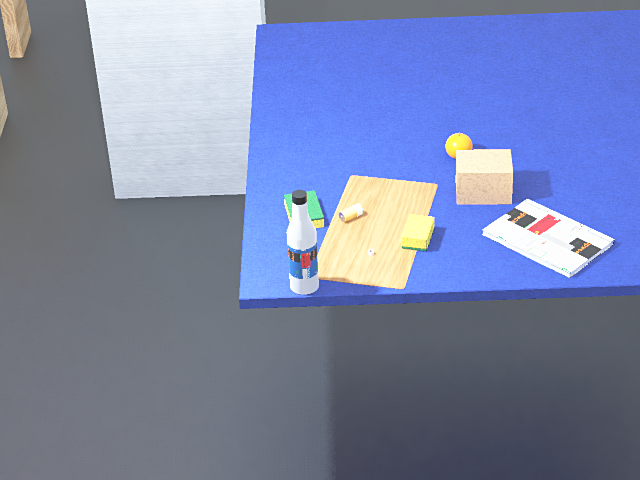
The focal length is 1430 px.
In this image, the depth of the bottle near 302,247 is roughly 9.4 feet.
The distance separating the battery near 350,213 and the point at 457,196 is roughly 0.8 feet.
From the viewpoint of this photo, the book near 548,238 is 10.0 feet away.
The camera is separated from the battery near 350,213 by 10.3 feet.
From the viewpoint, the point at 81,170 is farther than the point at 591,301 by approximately 2.2 feet.
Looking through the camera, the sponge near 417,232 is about 10.0 feet away.
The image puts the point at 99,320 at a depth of 13.4 feet.
